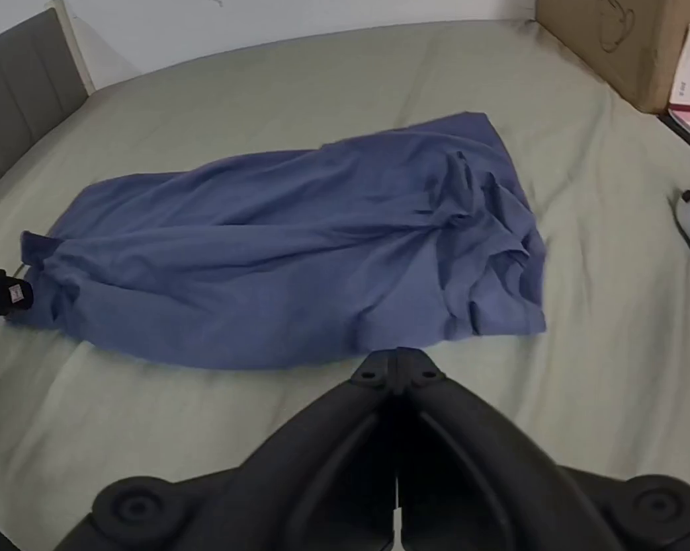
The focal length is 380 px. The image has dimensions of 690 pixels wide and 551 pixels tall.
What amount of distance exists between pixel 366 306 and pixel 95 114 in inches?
39.50

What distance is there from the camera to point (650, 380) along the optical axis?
0.21 m

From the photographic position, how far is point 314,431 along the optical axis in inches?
3.05

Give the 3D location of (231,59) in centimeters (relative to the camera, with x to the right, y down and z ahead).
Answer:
(-32.8, -57.1, 88.1)

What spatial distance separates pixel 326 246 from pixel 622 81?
0.58m

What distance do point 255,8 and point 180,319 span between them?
37.95 inches

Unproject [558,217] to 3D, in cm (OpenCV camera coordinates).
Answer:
(20.6, -5.1, 32.1)

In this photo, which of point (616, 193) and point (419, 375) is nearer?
point (419, 375)

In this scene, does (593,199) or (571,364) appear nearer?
(571,364)

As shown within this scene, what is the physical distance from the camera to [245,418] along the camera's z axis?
0.856ft

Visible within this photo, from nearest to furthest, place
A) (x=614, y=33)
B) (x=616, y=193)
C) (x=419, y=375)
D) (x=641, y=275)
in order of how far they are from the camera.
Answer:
(x=419, y=375) → (x=641, y=275) → (x=616, y=193) → (x=614, y=33)

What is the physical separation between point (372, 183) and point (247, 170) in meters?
0.17

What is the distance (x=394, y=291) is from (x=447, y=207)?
94 mm

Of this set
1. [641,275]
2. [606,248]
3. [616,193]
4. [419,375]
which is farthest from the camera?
[616,193]

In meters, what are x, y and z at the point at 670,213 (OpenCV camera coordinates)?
(0.341, -0.048, 0.292)

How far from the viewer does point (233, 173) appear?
460 mm

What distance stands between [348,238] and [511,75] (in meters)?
0.47

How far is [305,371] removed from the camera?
0.912 feet

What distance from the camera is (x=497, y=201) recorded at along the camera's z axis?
0.32 meters

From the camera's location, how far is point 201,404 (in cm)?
27.3

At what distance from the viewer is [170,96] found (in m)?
0.76

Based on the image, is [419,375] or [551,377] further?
[551,377]

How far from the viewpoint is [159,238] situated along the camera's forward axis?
14.84 inches
